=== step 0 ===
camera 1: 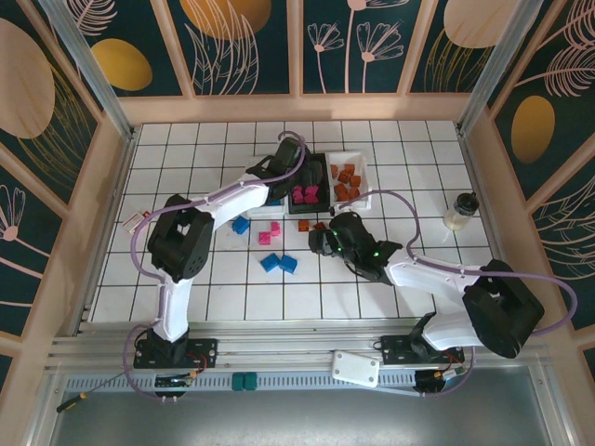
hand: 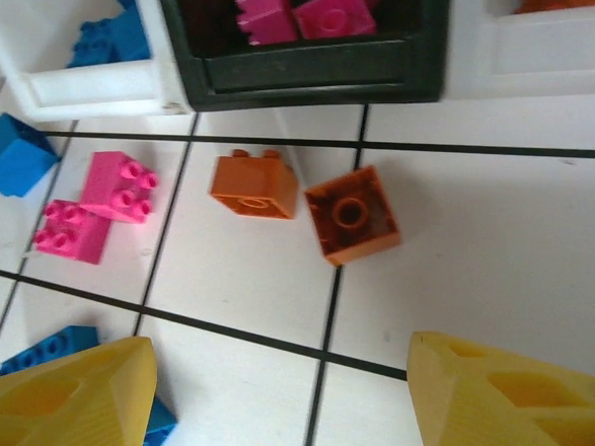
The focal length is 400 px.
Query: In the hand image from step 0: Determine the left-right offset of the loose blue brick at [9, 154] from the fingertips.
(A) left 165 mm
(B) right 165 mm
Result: A
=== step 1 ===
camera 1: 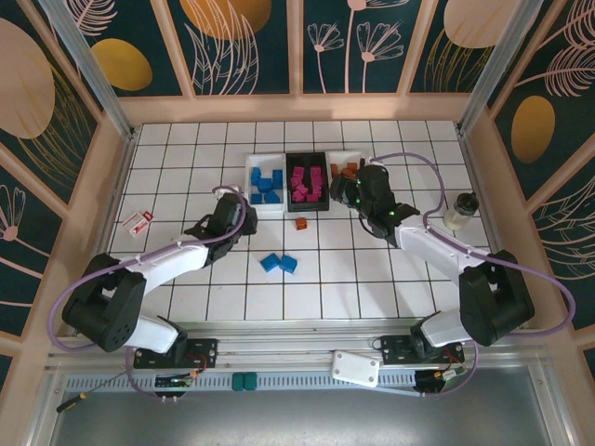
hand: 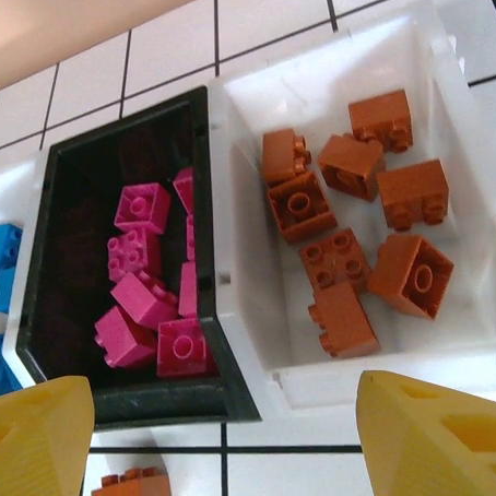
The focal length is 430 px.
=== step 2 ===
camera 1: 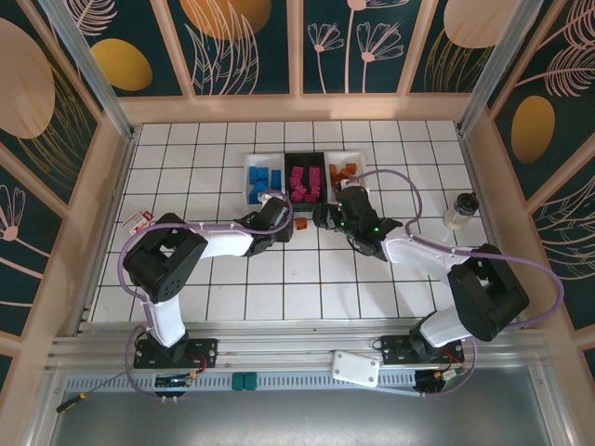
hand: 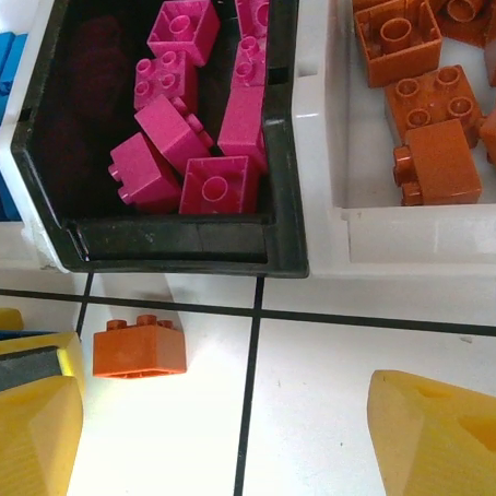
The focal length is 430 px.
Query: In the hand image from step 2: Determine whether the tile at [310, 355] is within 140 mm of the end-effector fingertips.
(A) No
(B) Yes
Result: B
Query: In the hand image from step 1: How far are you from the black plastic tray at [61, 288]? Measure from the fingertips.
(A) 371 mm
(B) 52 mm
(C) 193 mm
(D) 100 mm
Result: C
